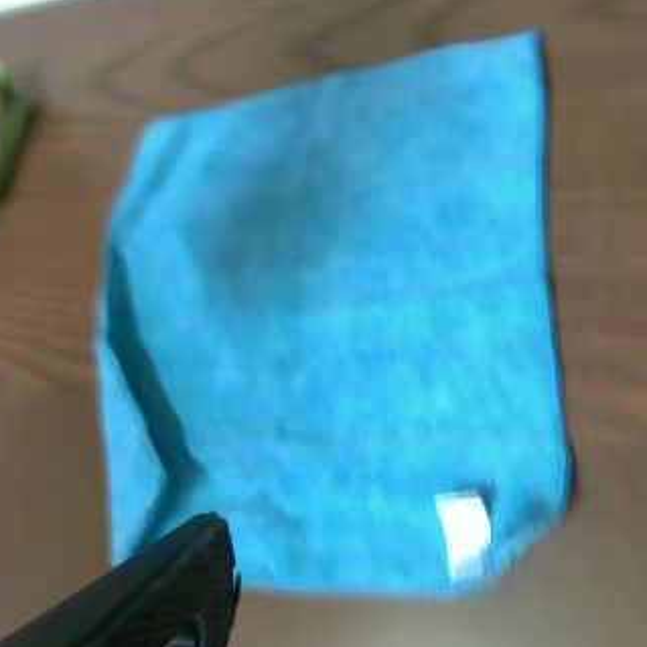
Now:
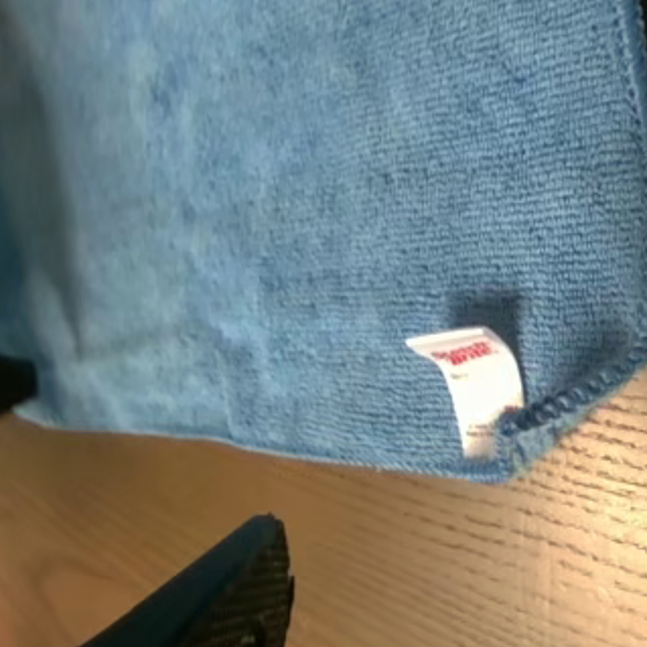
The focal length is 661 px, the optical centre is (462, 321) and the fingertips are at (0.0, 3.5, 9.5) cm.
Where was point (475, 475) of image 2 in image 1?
[457, 589]
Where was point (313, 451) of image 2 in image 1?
[343, 586]
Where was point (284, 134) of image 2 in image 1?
[367, 397]
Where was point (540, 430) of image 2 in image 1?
[506, 548]
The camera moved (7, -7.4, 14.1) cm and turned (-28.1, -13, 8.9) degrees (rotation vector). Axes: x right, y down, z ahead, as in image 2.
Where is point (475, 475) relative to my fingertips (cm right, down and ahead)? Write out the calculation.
In image 1: (457, 589)
Lens distortion: small
With the camera's turn undone = (457, 589) rotated by (28.1, 13, -8.9) degrees = (622, 240)
Shift in y = 240 - 475 = -235 px
Pixels from centre = 240 - 321 = -81 px
Depth = (focal length · move down - pixels from centre · move ahead) / shift = (661 · (-7.4) - (-81) · 14.1) / (-235) = (-4891.4 - (-1142.1)) / (-235) = -3749.3 / (-235) = 16.0 cm
Right of the camera = (x - centre x) · depth / focal length = (475 - 462) · 16.0 / 661 = 0.3 cm
Down from the camera = (y - centre y) · depth / focal length = (475 - 321) · 16.0 / 661 = 3.7 cm
From the fingertips = (right, down, depth) - fingertips = (0.3, 3.7, 16.0) - (0.0, 3.5, 9.5) = (0.3, 0.2, 6.5) cm
Would the fingertips close on that exact spot? no
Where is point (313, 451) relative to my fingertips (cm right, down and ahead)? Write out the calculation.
In image 1: (343, 586)
Lens distortion: small
With the camera's turn undone = (343, 586) rotated by (28.1, 13, -8.9) degrees = (514, 250)
Shift in x = 514 - 313 = 201 px
Pixels from centre = 514 - 462 = 52 px
Depth = (focal length · move right - pixels from centre · move ahead) / shift = (661 · 7 - 52 · 14.1) / 201 = (4627 - 733.2) / 201 = 3893.8 / 201 = 19.4 cm
Right of the camera = (x - centre x) · depth / focal length = (313 - 462) · 19.4 / 661 = -4.4 cm
Down from the camera = (y - centre y) · depth / focal length = (451 - 321) · 19.4 / 661 = 3.8 cm
From the fingertips = (right, down, depth) - fingertips = (-4.4, 3.8, 19.4) - (0.0, 3.5, 9.5) = (-4.4, 0.3, 9.9) cm
Would the fingertips close on that exact spot? no
